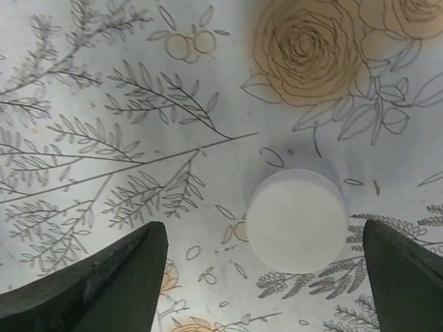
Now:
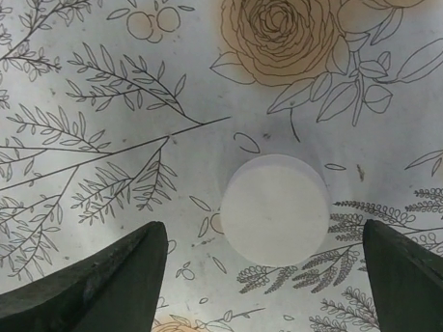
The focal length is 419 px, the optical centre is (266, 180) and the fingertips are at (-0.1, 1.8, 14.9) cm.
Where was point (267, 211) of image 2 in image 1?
[291, 221]
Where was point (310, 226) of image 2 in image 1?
[328, 236]
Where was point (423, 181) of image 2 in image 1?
[434, 198]
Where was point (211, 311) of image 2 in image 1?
[230, 314]
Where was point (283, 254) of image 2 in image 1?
[301, 262]
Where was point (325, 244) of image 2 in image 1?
[342, 254]
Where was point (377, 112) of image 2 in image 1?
[394, 133]
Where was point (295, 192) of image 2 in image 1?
[318, 205]
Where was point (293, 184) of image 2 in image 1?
[316, 197]
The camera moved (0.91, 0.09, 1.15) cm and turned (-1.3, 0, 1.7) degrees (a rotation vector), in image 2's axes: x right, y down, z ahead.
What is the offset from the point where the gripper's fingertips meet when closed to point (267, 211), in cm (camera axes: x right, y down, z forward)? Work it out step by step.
Same point in image 1: (291, 221)
Lens distortion: small
Corrected for the turn = (291, 221) rotated by (1.3, 0, -1.7) degrees = (292, 211)
Disparity in x = 292 − 267 = 25 px
Pixels from centre = 292 − 266 = 26 px
Depth = (focal length × move right − pixels from centre × move ahead) / disparity = (419 × 0.91 − 26 × 1.15) / 25 = (381.29 − 29.9) / 25 = 351.39 / 25 = 14.1 cm
Right of the camera = (x − centre x) × depth / focal length = (267 − 266) × 14.1 / 419 = 0.0 cm
Down from the camera = (y − centre y) × depth / focal length = (211 − 180) × 14.1 / 419 = 1.0 cm
From the fingertips = (right, down, depth) − fingertips = (0.0, 1.0, 14.1) − (-0.1, 1.8, 14.9) = (0.1, -0.8, -0.8) cm
Would the fingertips close on that exact spot? maybe
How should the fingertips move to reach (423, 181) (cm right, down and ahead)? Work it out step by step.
Same point in image 1: (434, 198)
Lens distortion: small, but the parallax is too slight for a reliable depth
Depth ≈ 14.7 cm
Right of the camera = (x − centre x) × depth / focal length = (423 − 266) × 14.7 / 419 = 5.5 cm
Down from the camera = (y − centre y) × depth / focal length = (181 − 180) × 14.7 / 419 = 0.0 cm
From the fingertips = (right, down, depth) − fingertips = (5.5, 0.0, 14.7) − (-0.1, 1.8, 14.9) = (5.6, -1.8, -0.2) cm
Would the fingertips close on that exact spot? no
